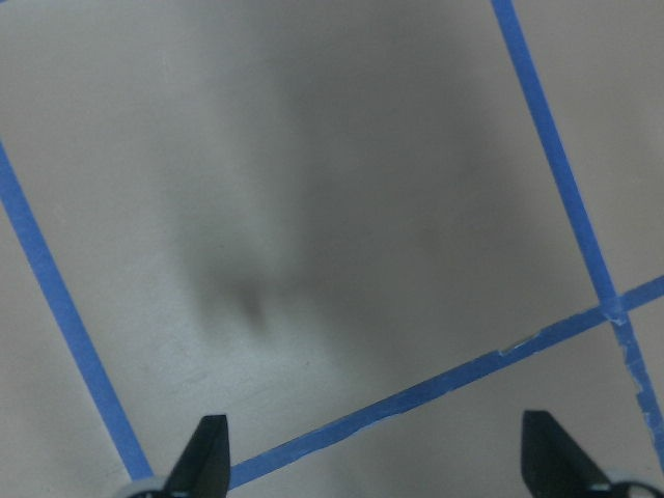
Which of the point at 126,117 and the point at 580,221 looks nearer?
the point at 126,117

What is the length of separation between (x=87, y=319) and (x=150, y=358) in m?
0.033

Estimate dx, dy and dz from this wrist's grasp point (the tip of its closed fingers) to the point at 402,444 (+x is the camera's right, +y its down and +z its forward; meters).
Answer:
(0.020, 0.037, 0.075)

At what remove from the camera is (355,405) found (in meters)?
0.232

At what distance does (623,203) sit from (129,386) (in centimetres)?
25.6

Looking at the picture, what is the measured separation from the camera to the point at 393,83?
22.9 cm

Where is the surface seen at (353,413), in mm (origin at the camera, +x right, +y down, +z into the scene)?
(9, 78, 232)

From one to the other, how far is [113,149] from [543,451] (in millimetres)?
204

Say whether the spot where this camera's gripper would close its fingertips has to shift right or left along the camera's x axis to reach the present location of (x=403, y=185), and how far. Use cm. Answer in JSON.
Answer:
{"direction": "right", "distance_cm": 2.0}

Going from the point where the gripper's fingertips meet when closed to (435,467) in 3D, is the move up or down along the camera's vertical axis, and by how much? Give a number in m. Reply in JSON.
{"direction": "down", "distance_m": 0.050}

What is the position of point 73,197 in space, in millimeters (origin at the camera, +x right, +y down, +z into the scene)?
(-117, -24, 216)

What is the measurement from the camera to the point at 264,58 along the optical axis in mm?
222

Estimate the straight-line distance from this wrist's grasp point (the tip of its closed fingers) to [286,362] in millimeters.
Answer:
77

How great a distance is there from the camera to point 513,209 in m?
0.237

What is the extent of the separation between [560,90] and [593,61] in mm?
23

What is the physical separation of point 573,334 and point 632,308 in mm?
34

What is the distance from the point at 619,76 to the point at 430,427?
0.655ft

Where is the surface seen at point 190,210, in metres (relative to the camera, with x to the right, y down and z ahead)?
(-0.066, -0.019, 0.221)

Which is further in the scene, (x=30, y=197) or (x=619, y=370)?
(x=619, y=370)

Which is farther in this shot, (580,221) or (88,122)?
(580,221)

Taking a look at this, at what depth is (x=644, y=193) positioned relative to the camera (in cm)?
24.4

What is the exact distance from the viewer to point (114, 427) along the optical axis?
0.221m

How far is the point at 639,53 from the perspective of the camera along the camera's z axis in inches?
9.50

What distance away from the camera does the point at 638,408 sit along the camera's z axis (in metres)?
0.248

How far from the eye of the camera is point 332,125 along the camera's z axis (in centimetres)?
22.6
